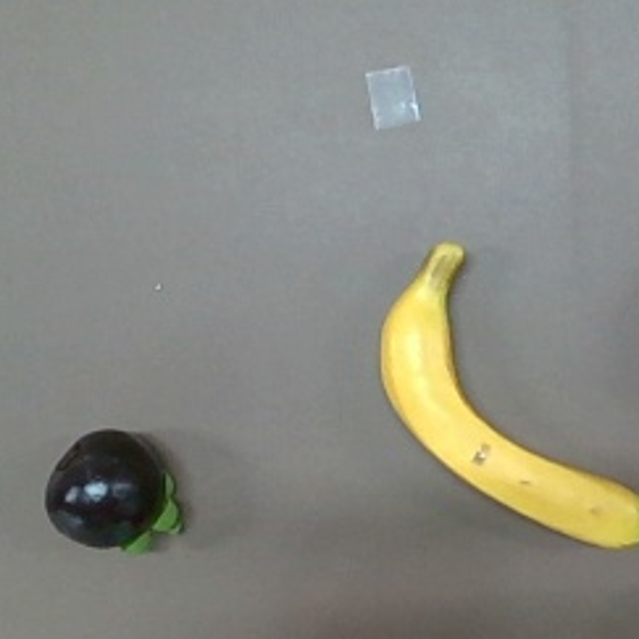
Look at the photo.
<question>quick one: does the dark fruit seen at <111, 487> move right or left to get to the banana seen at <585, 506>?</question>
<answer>Right</answer>
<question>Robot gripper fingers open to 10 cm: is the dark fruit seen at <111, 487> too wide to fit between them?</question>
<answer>Nope</answer>
